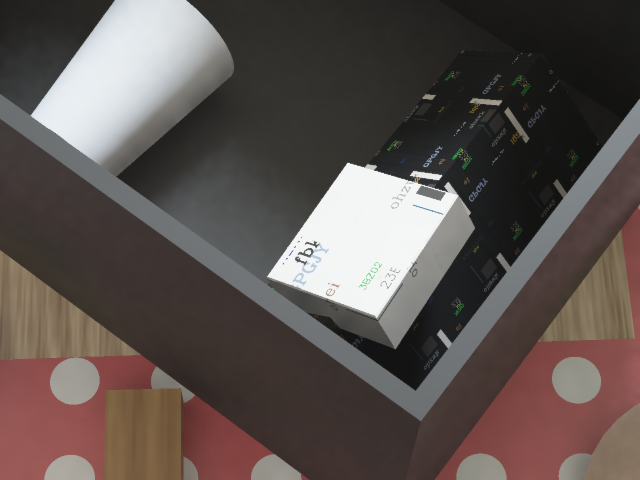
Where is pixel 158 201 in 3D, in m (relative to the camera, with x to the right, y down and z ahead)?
(-0.094, -0.023, 0.949)

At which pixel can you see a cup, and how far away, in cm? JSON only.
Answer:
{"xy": [135, 80], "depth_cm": 90.0}

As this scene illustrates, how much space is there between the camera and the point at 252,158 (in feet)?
3.15

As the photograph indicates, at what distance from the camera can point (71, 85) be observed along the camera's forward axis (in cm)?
90.1

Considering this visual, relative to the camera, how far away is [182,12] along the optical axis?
91.0 cm

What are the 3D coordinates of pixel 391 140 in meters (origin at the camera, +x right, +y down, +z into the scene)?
(0.040, -0.056, 0.906)

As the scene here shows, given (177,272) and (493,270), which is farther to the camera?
(493,270)

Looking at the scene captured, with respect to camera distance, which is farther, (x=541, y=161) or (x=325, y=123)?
(x=325, y=123)

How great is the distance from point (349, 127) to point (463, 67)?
0.09 m

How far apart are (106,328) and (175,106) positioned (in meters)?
0.13

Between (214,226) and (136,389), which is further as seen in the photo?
(214,226)

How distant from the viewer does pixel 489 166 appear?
2.849 feet

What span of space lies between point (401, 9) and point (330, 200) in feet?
0.69

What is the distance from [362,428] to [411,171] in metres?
0.18

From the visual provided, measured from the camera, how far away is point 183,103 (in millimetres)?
922

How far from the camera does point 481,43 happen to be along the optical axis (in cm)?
99.5

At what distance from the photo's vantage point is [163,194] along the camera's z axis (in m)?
0.95

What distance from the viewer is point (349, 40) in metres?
0.99
